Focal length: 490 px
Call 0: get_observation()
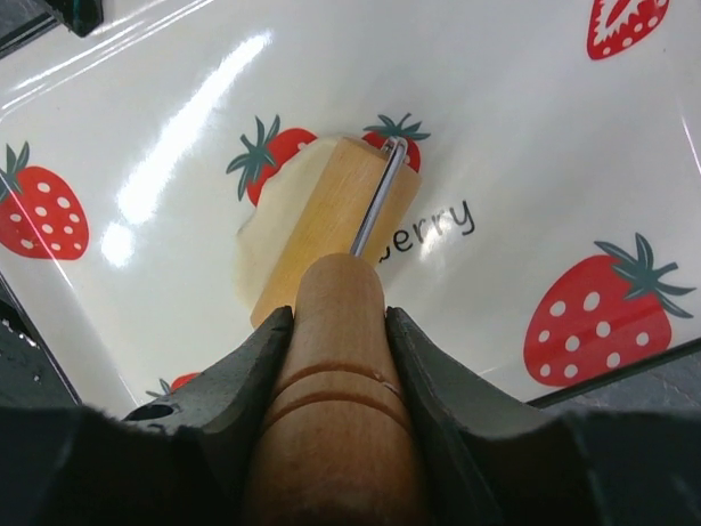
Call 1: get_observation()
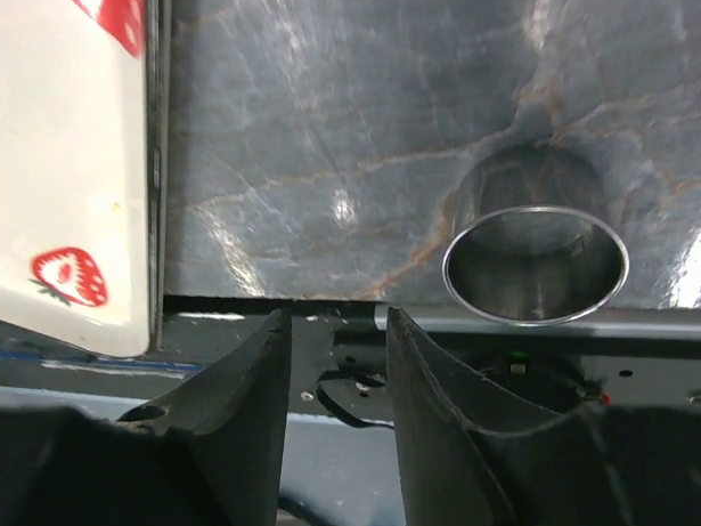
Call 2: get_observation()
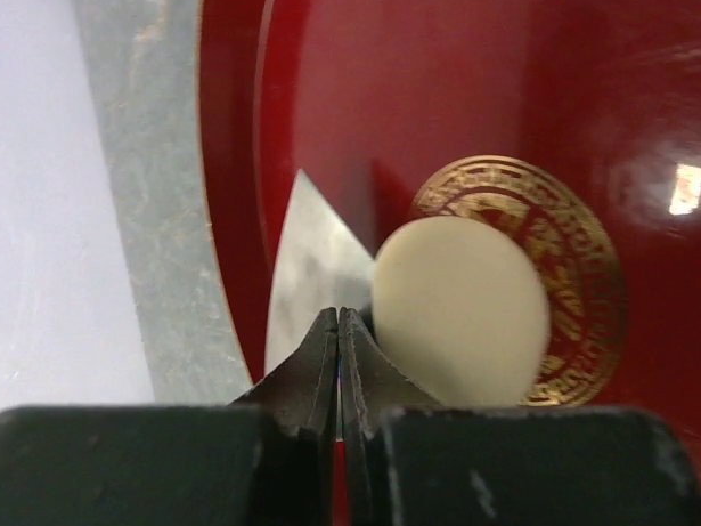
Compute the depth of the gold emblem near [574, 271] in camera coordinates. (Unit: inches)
approx. 4.5 inches
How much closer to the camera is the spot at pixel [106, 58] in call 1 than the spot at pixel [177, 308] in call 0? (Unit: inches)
3.4 inches
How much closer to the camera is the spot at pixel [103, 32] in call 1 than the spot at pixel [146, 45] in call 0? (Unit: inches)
2.4 inches
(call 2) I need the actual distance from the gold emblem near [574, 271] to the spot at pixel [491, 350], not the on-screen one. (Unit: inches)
approx. 1.1 inches
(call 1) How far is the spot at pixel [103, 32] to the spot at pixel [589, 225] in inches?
approx. 7.4 inches
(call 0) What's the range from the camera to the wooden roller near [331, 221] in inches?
approx. 8.6 inches
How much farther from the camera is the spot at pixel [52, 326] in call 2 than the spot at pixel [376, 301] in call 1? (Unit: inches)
15.4 inches
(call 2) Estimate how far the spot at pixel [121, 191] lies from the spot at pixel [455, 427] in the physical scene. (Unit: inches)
approx. 22.8 inches
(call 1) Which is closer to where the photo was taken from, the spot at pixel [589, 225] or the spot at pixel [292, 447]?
the spot at pixel [589, 225]
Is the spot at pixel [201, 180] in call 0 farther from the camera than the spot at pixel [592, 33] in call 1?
yes
